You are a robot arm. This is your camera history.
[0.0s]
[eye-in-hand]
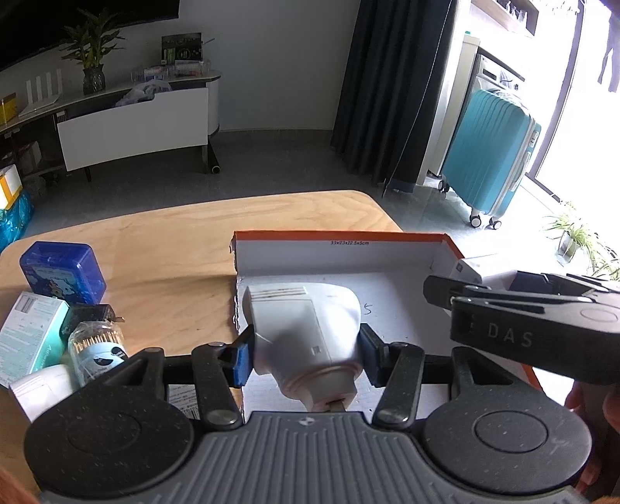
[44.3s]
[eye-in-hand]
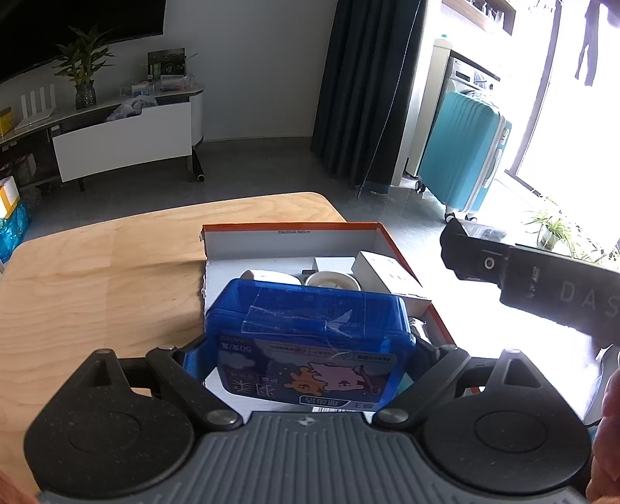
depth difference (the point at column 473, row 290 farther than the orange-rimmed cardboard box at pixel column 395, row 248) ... 612 mm
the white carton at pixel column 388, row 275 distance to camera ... 282 mm
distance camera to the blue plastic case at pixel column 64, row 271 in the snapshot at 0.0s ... 184 mm
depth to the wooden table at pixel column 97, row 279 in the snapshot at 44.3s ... 289 mm
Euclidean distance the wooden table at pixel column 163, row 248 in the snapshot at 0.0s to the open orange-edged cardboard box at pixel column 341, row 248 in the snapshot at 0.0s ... 194 mm
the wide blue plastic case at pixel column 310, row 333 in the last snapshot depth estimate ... 107 mm
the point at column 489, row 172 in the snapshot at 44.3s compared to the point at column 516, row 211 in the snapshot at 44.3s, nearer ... the point at column 489, row 172 in the snapshot at 44.3s
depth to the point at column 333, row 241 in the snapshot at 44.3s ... 365 mm
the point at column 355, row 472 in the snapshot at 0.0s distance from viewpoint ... 44 mm
